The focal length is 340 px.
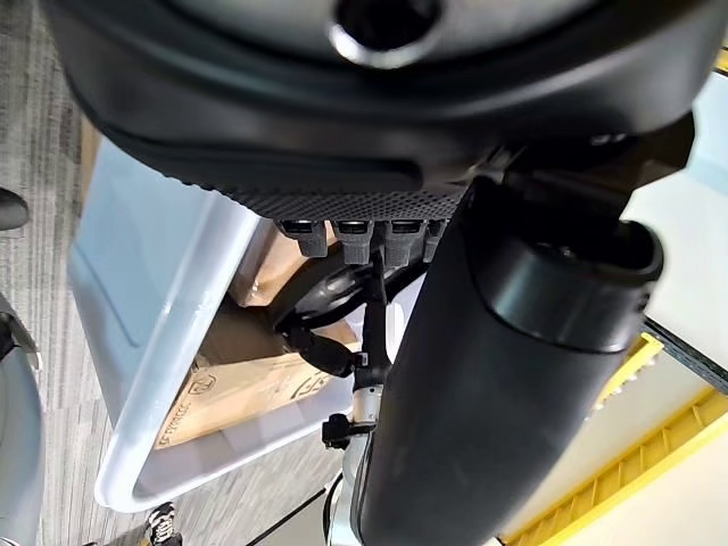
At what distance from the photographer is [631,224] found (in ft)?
0.182

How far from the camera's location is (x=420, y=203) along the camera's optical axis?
8.4 centimetres

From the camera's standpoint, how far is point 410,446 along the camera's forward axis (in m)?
0.070

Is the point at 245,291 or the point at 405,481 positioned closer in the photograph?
the point at 405,481

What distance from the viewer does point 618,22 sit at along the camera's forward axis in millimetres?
35

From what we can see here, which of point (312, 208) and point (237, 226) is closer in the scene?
point (312, 208)

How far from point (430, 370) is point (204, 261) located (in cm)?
19.9

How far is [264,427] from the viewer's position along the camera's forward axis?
477 millimetres

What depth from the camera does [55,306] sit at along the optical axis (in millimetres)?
644

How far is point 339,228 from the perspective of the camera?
12.6 centimetres

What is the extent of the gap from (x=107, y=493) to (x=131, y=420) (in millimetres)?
88

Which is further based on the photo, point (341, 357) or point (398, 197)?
point (341, 357)

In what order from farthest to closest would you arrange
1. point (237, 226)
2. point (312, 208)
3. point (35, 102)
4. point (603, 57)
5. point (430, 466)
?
point (35, 102) → point (237, 226) → point (312, 208) → point (430, 466) → point (603, 57)

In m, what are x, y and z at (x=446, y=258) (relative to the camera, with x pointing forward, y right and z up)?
(0.060, 0.012, 0.005)

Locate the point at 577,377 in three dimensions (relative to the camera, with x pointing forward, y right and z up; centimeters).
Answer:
(5.3, 3.0, -1.4)

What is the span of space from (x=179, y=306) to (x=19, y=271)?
1.926ft

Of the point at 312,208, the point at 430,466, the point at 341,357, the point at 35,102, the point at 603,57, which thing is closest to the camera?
the point at 603,57

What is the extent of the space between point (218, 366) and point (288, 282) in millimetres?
113

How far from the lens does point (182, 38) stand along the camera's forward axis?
0.039 meters

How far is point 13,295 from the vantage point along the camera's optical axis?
1.918 feet

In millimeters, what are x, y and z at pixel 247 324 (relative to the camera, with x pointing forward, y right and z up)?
(398, -154, -44)

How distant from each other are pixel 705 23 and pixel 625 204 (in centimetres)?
2.2
